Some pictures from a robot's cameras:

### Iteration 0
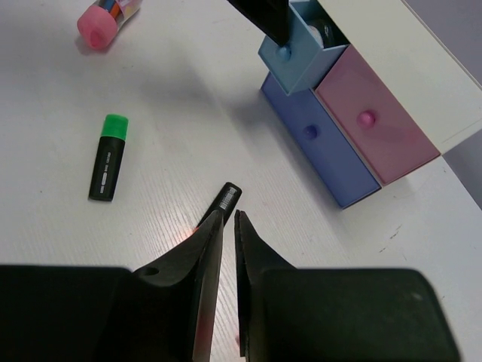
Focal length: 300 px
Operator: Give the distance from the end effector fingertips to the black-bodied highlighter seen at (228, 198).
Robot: 8.1 inches
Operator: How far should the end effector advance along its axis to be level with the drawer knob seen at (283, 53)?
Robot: 9.4 inches
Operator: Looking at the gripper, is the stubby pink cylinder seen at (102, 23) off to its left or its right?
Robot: Left

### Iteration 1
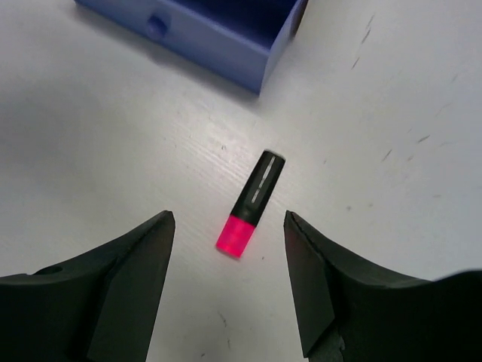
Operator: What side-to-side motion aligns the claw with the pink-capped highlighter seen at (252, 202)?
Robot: Right 0.6 inches
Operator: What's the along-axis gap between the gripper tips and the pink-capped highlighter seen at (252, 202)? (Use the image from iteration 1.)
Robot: 3.1 inches
